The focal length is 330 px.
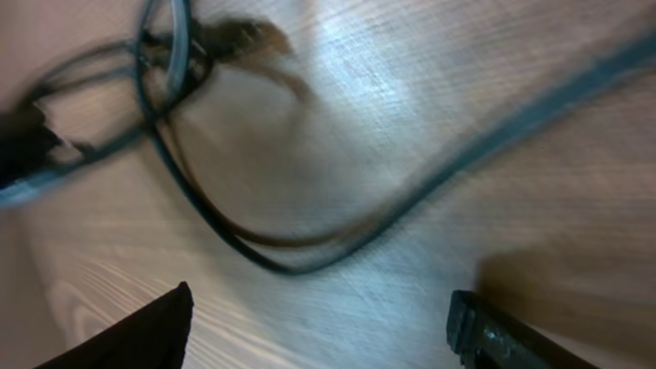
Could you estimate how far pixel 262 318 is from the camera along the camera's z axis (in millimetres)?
173

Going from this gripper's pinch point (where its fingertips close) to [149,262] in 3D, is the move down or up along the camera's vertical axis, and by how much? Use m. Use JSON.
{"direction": "down", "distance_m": 0.023}

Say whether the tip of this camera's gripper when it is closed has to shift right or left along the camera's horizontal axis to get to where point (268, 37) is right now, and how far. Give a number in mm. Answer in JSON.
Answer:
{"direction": "left", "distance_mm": 21}

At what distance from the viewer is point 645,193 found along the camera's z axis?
73mm

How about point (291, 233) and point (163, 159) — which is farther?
point (163, 159)

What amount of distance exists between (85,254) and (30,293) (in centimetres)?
27.1

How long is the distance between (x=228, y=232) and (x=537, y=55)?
5.80 inches

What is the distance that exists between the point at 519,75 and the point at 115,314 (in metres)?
0.381

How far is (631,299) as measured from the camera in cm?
7.9

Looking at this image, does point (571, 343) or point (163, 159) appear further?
point (163, 159)

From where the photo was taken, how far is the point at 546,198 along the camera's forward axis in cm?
8.4

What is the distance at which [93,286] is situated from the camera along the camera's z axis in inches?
13.44

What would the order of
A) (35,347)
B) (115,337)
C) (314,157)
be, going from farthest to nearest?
(35,347) > (314,157) > (115,337)

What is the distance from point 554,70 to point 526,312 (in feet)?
0.215

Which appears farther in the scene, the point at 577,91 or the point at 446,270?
the point at 446,270

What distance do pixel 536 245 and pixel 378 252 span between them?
0.162 ft

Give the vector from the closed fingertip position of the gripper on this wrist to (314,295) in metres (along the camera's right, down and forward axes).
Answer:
(-0.004, 0.014, 0.051)

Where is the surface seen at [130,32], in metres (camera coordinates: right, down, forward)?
(-0.104, -0.081, 0.177)

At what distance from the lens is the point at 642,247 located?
7.6 cm

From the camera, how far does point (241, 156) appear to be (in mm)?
150

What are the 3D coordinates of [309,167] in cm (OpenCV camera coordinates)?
(-0.6, -0.6, 12.8)

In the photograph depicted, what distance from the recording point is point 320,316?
0.480 feet

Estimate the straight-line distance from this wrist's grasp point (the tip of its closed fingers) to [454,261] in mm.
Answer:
43

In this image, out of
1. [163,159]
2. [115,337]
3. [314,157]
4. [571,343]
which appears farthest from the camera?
[163,159]

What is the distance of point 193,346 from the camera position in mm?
234

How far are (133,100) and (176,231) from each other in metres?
0.081

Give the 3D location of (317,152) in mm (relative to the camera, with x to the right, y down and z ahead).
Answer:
(-3, -12, 124)
